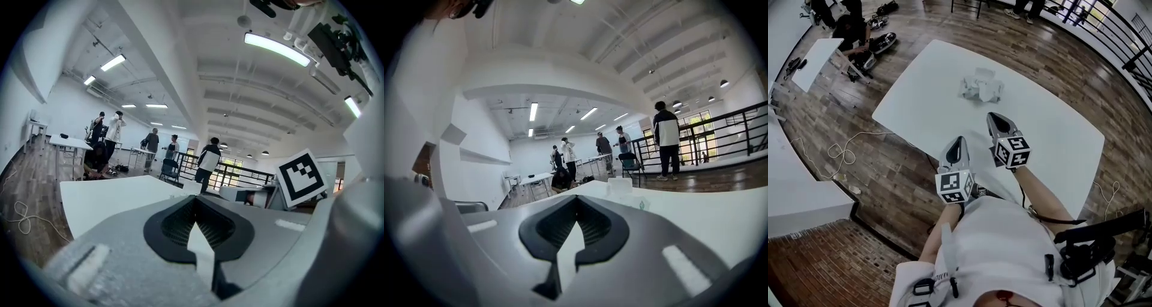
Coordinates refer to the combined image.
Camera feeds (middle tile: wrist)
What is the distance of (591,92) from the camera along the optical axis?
1.604 meters

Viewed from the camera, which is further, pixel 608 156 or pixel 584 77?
pixel 608 156

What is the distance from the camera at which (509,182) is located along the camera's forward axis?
3.350 metres

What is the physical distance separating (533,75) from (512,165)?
529.3 cm

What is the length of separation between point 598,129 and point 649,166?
13.656ft

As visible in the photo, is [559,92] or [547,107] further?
[547,107]

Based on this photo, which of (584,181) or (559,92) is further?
(584,181)

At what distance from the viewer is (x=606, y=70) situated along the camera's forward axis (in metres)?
2.147

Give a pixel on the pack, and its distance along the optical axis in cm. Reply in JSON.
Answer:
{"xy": [619, 186], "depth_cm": 27.8}

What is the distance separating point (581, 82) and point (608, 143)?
2284 mm

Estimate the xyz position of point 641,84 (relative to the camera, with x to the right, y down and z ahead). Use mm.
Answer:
(3007, -3233, 3226)

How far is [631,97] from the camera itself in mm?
2689

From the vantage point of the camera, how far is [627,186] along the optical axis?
26.0cm

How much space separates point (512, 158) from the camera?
15.599 ft

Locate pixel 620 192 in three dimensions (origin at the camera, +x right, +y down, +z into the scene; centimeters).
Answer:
(14.0, 13.9, 27.3)

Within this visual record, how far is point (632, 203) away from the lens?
20.8 centimetres

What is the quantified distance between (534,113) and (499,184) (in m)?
2.733

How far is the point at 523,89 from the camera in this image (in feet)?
3.412
